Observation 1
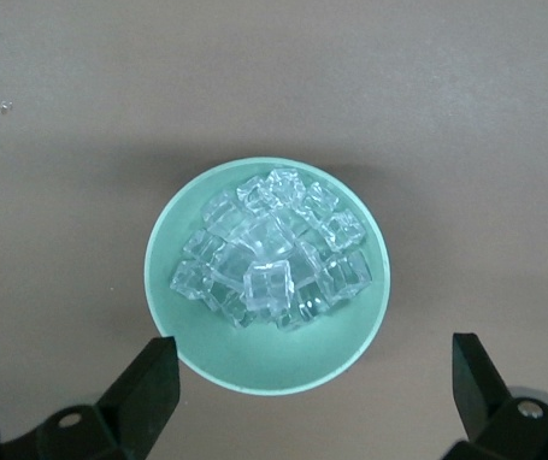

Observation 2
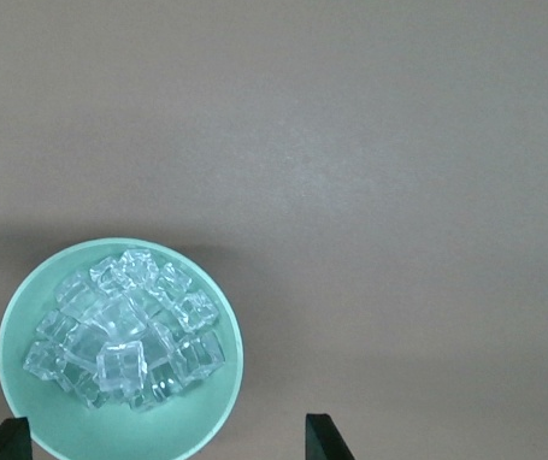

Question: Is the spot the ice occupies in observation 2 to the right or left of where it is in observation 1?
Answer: left

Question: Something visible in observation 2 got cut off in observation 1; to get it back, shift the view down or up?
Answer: up

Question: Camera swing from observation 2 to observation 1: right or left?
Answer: left

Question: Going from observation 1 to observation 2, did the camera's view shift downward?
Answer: no

